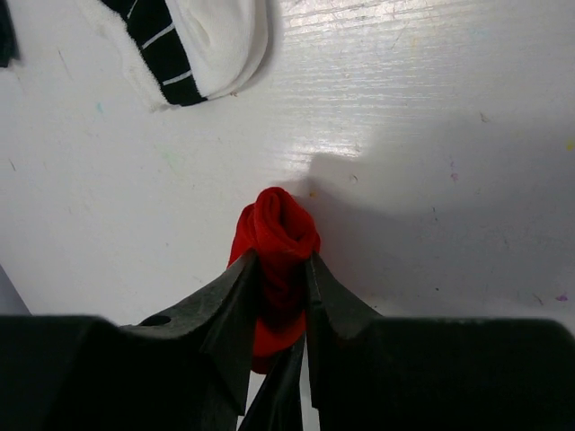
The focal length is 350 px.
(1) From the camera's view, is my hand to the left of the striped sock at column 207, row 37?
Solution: No.
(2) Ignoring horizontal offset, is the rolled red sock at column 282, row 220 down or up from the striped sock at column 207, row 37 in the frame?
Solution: Down.
